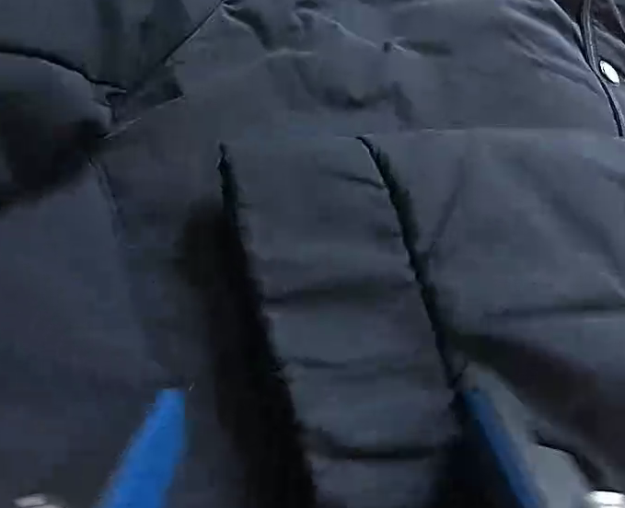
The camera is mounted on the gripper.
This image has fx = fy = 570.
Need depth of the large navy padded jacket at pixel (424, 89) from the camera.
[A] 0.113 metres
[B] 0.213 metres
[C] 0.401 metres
[B]
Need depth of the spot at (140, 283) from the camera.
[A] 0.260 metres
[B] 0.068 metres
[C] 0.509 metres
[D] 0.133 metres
[D]
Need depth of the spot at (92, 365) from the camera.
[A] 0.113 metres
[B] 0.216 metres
[A]
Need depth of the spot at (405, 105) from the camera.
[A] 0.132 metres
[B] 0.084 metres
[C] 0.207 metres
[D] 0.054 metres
[C]
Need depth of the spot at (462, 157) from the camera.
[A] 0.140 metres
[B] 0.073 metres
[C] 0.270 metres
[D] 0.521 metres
[A]
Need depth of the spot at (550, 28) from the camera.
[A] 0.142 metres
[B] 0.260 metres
[B]
